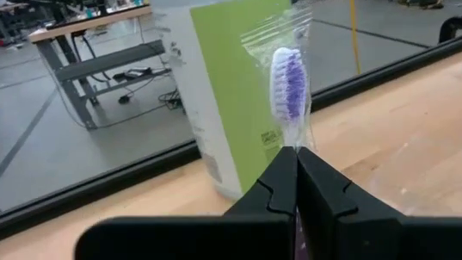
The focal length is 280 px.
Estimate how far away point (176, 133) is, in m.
2.085
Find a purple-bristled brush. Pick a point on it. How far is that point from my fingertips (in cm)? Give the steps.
Where the fingertips would meet: pixel (293, 156), depth ≈ 11.0 cm
Purple-bristled brush: pixel (288, 74), depth ≈ 10.4 cm
Forward = object depth - fingertip depth = 10.4 - 11.0 = -0.6 cm
Right of the fingertips ≈ -0.2 cm
Down from the fingertips ≈ -3.1 cm
Distance = sqrt(forward^2 + right^2 + down^2) = sqrt((-0.6)^2 + (-0.2)^2 + (-3.1)^2) = 3.2 cm
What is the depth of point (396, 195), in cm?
24.5
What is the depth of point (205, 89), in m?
0.208
